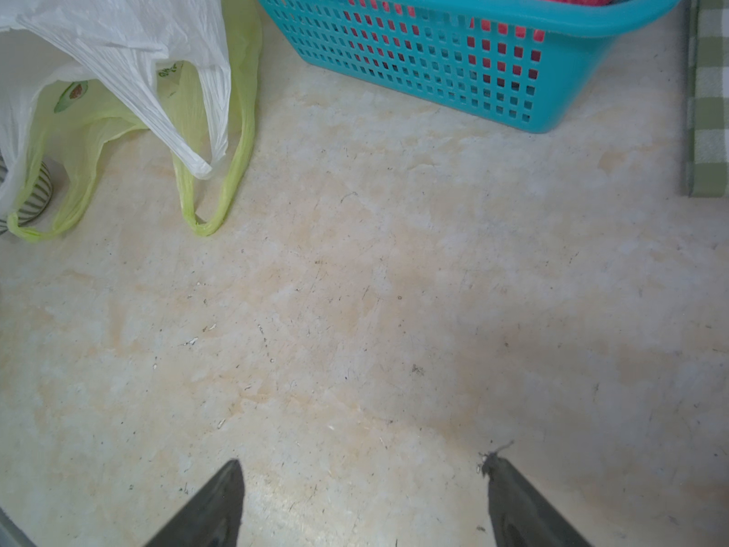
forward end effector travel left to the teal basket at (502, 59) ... 170 millimetres.
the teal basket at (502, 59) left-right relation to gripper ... Right.
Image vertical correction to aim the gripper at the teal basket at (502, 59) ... Up.
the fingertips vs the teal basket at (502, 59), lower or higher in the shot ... Lower.
